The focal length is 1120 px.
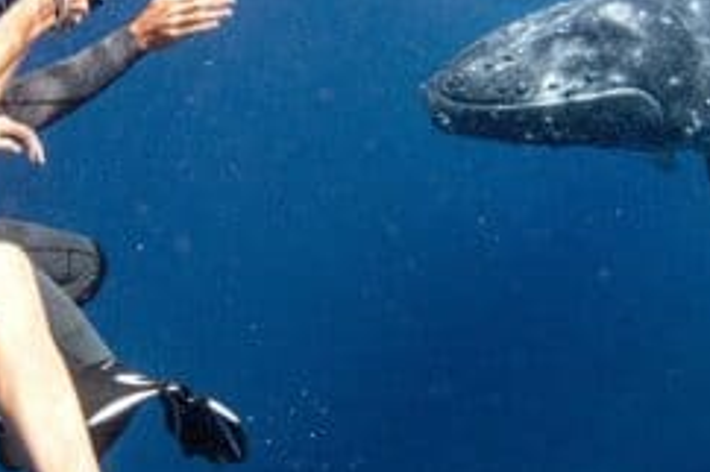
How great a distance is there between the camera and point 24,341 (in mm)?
4069

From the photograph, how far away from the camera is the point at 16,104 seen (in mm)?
5901

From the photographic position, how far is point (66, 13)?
3.75m

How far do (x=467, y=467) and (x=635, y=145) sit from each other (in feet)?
51.7

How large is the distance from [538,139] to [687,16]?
1981 millimetres

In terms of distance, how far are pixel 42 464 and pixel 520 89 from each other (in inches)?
255

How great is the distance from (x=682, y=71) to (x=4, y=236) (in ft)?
22.6

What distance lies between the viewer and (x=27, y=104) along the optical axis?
5.89 metres

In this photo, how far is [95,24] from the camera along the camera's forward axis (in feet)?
138

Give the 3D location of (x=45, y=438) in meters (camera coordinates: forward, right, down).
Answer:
(4.07, -1.13, 0.74)

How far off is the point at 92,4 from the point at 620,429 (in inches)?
1037

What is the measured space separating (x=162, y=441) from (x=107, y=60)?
24.6 metres

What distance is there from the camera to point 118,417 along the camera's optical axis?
5.08 meters

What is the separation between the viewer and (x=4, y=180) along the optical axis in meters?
25.3

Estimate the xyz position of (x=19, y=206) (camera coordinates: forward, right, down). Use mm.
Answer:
(28345, -8590, -756)

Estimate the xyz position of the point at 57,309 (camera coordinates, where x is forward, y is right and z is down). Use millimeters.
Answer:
(5343, -1431, 350)

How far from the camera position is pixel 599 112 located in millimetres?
10175

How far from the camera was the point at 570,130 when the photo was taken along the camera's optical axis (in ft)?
33.9
